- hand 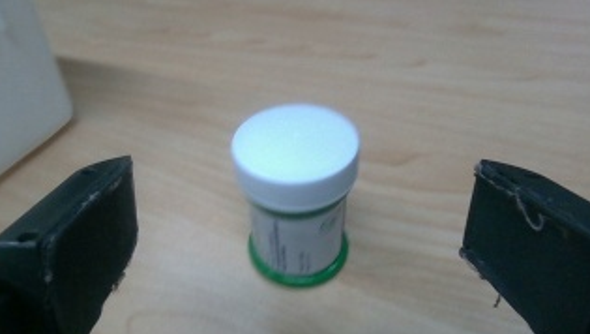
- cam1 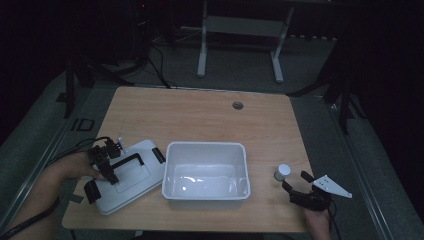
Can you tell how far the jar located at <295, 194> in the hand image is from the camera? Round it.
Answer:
12 cm
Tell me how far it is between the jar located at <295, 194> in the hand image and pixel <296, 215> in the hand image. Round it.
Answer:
1 cm
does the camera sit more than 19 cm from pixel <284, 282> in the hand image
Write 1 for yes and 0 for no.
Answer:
0
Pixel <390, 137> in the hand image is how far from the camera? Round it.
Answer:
21 cm
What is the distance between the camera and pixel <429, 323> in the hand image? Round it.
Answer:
14 cm
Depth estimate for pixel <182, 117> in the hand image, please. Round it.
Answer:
24 cm
